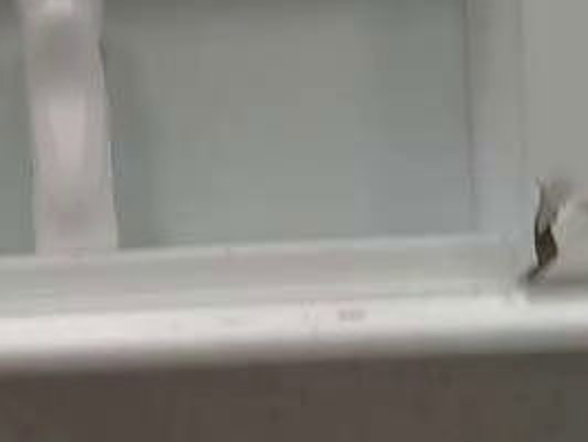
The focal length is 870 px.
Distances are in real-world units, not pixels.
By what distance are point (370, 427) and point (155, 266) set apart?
0.166m

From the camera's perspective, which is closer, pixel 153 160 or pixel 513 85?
pixel 513 85

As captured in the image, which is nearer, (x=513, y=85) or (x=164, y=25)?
(x=513, y=85)

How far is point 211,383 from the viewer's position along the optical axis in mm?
442

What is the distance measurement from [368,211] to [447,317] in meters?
0.137

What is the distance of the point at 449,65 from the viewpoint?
458 millimetres

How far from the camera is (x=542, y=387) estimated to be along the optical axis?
1.469 ft

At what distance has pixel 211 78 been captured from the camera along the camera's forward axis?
1.480 feet

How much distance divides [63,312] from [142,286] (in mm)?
32

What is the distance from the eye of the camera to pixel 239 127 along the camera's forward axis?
0.452 metres

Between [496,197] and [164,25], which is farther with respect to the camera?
[164,25]

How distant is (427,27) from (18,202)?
229mm

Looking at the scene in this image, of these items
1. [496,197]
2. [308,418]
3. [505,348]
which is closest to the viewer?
[505,348]

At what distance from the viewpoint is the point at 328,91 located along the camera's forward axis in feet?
1.494

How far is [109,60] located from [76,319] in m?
0.171

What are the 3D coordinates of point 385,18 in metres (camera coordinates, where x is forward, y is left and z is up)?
(0.457, -0.046, 0.104)

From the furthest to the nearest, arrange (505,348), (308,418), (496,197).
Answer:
(308,418), (496,197), (505,348)

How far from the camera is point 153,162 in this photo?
1.471 ft

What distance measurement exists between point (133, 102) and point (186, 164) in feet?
0.138

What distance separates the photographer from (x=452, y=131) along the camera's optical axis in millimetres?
457

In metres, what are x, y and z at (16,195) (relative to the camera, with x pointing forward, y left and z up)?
(0.438, 0.143, 0.013)

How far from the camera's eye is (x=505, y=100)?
1.227ft

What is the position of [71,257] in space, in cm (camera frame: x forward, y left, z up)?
(33.8, 8.8, -1.5)
